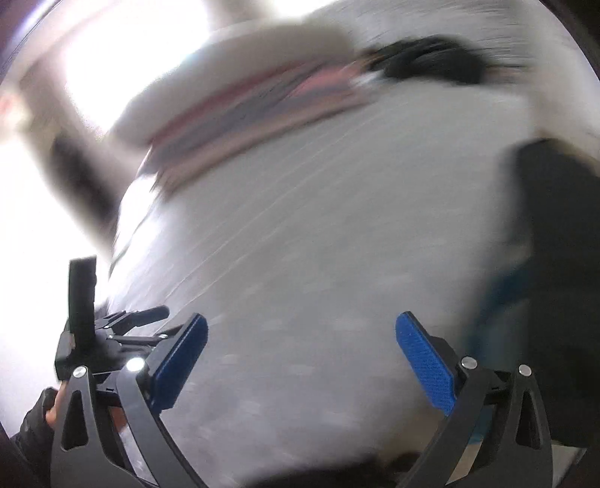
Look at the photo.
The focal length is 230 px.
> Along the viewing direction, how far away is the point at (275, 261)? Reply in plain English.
Judging by eye, the point at (275, 261) is 12.7 inches from the camera.
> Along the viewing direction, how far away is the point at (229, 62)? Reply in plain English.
Judging by eye, the point at (229, 62) is 18.6 inches from the camera.
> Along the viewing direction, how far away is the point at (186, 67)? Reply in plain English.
Judging by eye, the point at (186, 67) is 17.7 inches from the camera.
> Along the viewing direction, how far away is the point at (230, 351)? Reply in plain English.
Judging by eye, the point at (230, 351) is 9.6 inches from the camera.
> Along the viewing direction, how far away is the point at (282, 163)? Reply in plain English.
Judging by eye, the point at (282, 163) is 21.2 inches from the camera.
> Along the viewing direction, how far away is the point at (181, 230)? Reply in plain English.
Judging by eye, the point at (181, 230) is 20.6 inches from the camera.
